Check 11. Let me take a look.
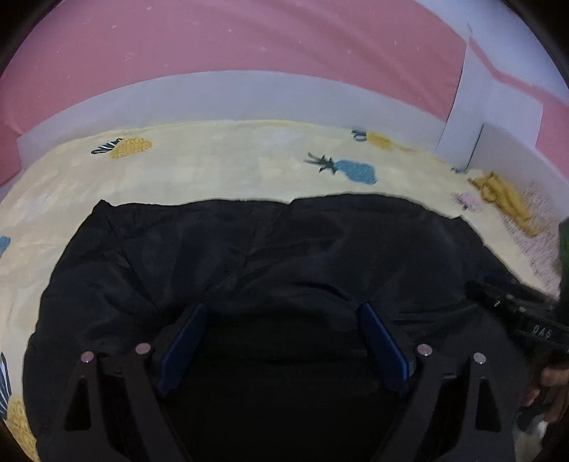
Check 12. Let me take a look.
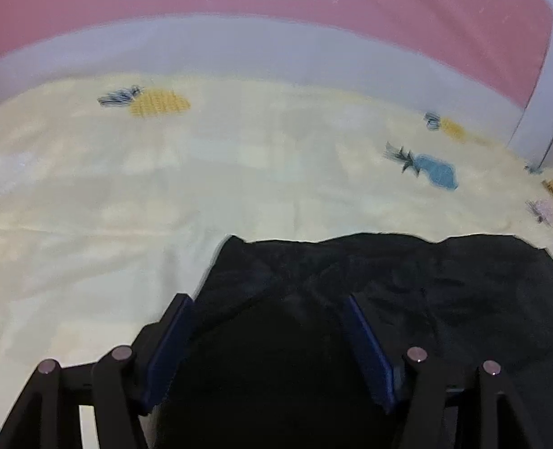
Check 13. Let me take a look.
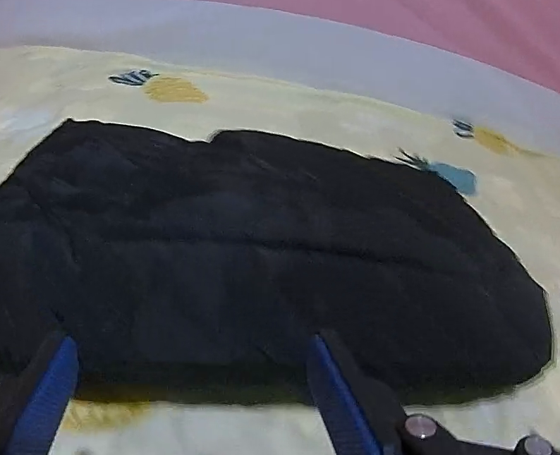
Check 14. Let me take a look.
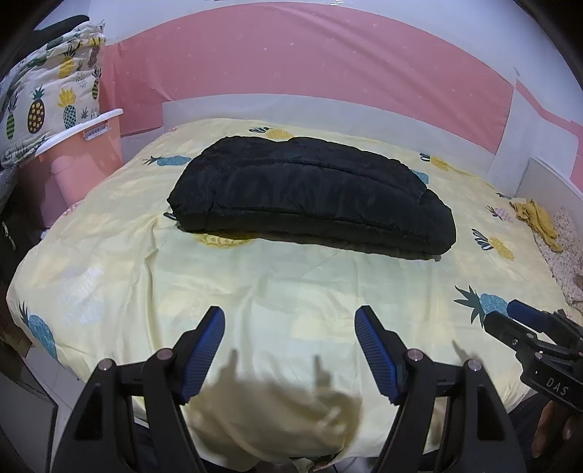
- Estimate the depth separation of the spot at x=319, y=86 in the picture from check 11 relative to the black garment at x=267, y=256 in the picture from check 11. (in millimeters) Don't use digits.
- three hundred sixty millimetres
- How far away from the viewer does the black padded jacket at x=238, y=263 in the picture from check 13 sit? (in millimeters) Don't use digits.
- two hundred sixty-two millimetres
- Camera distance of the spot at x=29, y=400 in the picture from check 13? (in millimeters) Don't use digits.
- seventy-two millimetres
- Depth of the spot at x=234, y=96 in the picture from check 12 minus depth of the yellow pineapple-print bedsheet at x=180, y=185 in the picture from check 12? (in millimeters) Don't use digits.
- one hundred eighty-two millimetres
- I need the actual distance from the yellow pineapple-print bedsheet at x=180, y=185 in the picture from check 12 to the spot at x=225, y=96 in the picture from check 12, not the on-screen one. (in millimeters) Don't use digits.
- two hundred sixty-five millimetres
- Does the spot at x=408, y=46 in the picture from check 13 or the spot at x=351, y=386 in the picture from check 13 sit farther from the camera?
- the spot at x=408, y=46 in the picture from check 13
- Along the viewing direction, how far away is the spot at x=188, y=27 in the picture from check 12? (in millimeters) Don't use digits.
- four hundred thirty-two millimetres
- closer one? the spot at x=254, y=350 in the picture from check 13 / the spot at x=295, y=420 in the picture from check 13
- the spot at x=254, y=350 in the picture from check 13
